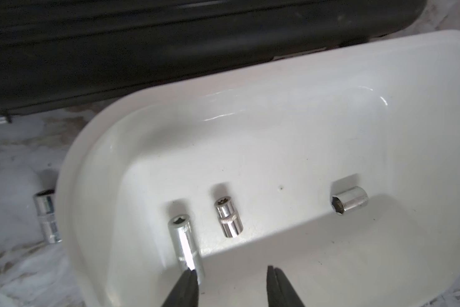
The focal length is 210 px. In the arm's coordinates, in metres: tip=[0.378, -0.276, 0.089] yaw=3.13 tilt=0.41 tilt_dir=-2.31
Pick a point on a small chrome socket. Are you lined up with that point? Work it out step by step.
Small chrome socket: at (230, 221)
Going straight down, the gripper lands at: (209, 215)
Gap right in the image ≈ 0.017 m
Gap up in the image ≈ -0.007 m
Image right, in the arm's axes = (cos(yaw), sin(yaw)) = (cos(3.13), sin(3.13)) = (-1.000, 0.012)
Image up, in the arm's axes = (-sin(yaw), cos(yaw)) = (-0.012, -1.000)
Move = gap right × image right + gap up × image up = 0.017 × (-1.000, 0.012) + (-0.007) × (-0.012, -1.000) = (-0.017, 0.007) m
New position = tip + move = (0.378, -0.276) + (-0.017, 0.007) = (0.361, -0.269) m
Distance to move = √((-0.017)² + 0.007²) = 0.018 m
Lined up (within 0.02 m)? 0.018 < 0.02, so yes
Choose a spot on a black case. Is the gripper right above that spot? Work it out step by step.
Black case: at (53, 37)
Going straight down, the gripper lands at: (209, 215)
Gap right in the image ≈ -0.061 m
Gap up in the image ≈ 0.092 m
Image right, in the arm's axes = (cos(yaw), sin(yaw)) = (cos(3.13), sin(3.13)) = (-1.000, 0.012)
Image up, in the arm's axes = (-sin(yaw), cos(yaw)) = (-0.012, -1.000)
Move = gap right × image right + gap up × image up = -0.061 × (-1.000, 0.012) + 0.092 × (-0.012, -1.000) = (0.060, -0.093) m
New position = tip + move = (0.378, -0.276) + (0.060, -0.093) = (0.438, -0.369) m
Distance to move = √(0.060² + (-0.093)²) = 0.111 m
Lined up (within 0.02 m)? 0.111 ≥ 0.02, so no
